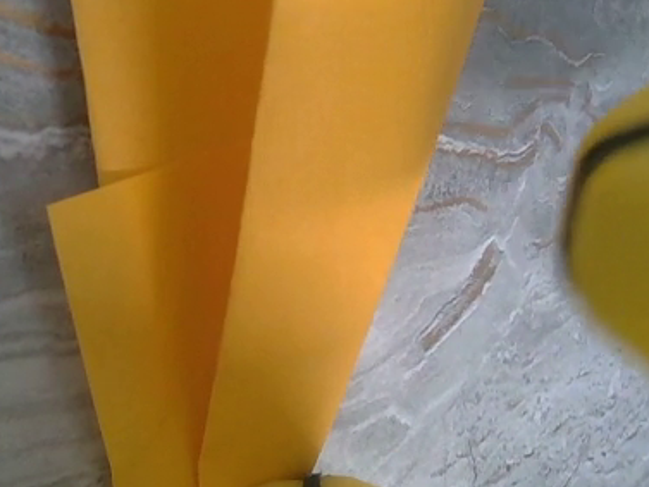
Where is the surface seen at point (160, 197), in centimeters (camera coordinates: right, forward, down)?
(-1.7, 6.8, -0.5)

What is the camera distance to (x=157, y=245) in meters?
0.07

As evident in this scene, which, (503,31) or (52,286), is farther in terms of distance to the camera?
(503,31)

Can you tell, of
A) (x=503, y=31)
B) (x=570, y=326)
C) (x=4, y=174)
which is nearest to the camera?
(x=4, y=174)

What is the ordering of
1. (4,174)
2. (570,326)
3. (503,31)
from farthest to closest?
(570,326) > (503,31) > (4,174)

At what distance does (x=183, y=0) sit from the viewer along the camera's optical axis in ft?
0.21

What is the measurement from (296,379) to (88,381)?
0.079ft

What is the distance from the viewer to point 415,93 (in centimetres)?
7.2

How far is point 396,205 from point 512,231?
5.2 centimetres

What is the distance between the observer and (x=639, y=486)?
18.4 cm

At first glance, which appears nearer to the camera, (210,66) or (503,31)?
(210,66)

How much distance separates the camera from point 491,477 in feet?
0.43

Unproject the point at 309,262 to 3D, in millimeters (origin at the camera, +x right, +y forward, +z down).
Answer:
(-2, 74, 2)

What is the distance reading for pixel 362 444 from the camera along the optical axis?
4.04 inches

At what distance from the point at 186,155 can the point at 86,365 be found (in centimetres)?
2.4

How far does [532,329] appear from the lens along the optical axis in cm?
13.2

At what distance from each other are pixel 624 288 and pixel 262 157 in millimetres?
35

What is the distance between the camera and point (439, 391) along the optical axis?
11.4 centimetres

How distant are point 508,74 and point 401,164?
0.162 feet

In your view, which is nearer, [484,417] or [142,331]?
[142,331]

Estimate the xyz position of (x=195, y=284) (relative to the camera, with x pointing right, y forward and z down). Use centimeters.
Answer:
(-1.4, 7.3, 0.4)

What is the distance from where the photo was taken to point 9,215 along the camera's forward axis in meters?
0.06

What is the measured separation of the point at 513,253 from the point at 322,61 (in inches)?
2.78
